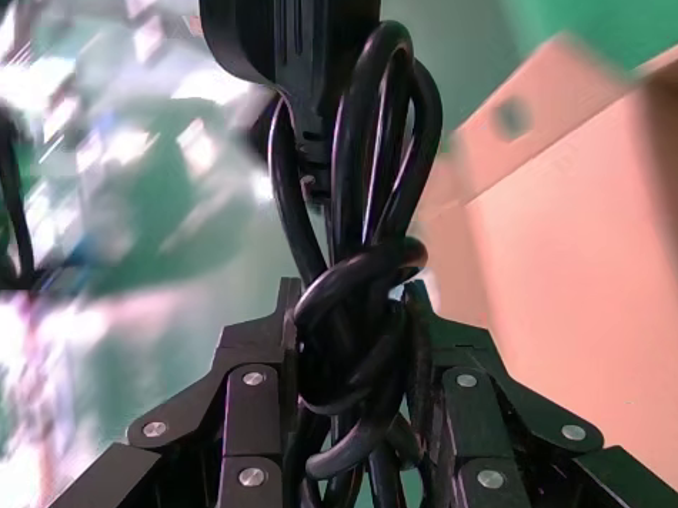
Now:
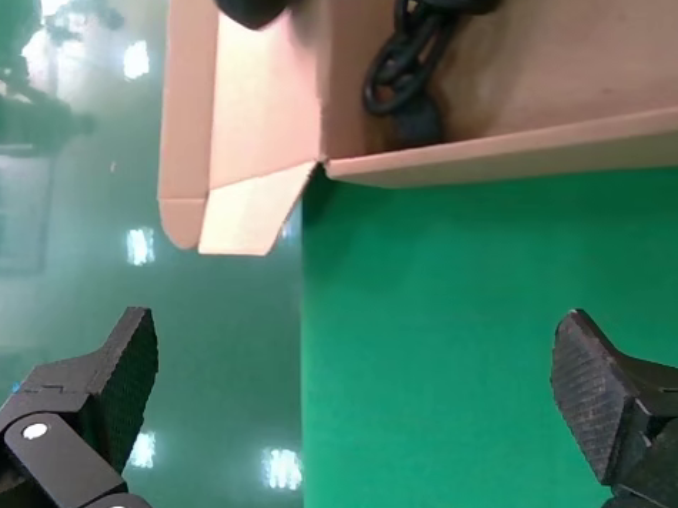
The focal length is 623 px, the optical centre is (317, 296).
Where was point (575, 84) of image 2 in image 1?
out of view
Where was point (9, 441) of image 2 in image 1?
on the gripper
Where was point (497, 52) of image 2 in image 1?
out of view
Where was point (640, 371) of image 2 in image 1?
on the gripper
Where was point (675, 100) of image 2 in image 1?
out of view
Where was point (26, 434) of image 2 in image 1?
on the gripper
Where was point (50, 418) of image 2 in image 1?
on the gripper
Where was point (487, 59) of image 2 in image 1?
out of view
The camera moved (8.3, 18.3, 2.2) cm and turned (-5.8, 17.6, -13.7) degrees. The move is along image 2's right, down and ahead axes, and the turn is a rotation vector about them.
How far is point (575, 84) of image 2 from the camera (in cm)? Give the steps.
Same point in image 1: out of view, so can't triangulate
Depth by eye ≈ 25.2 cm
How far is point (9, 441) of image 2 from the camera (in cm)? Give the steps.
Same point in image 1: it moves with the camera, so can't triangulate
Depth by eye ≈ 10.5 cm
